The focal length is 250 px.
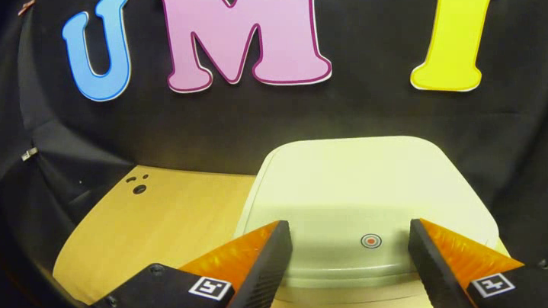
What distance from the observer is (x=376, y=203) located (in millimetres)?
186

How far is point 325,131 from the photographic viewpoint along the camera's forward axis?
0.53 m

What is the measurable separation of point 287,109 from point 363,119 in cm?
16.2

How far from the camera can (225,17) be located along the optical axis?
38.4cm

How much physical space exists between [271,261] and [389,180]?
147 mm

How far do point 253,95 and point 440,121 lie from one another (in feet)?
1.35

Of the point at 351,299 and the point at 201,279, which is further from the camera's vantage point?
the point at 351,299

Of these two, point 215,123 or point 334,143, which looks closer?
point 334,143

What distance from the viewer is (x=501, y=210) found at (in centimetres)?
51.7

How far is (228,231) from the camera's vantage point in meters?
0.56

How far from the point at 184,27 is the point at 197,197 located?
508 mm

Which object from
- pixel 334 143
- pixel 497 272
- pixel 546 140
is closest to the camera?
pixel 497 272

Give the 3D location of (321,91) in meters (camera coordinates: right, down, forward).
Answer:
(0.089, -0.137, 0.456)

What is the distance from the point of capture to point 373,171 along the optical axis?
22.7 centimetres

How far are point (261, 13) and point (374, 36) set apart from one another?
0.21 metres

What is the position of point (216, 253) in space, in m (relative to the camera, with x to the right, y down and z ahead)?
(-0.034, 0.059, 0.118)

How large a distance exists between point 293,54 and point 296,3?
0.353ft

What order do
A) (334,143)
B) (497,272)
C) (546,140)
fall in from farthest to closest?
(546,140), (334,143), (497,272)

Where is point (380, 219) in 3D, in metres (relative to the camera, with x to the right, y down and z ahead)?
(0.078, 0.059, 0.170)

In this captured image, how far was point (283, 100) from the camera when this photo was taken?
49.1 cm

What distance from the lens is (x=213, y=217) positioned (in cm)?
61.4

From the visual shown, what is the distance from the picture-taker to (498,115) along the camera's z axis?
0.38 metres

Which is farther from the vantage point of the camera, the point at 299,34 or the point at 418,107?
the point at 418,107
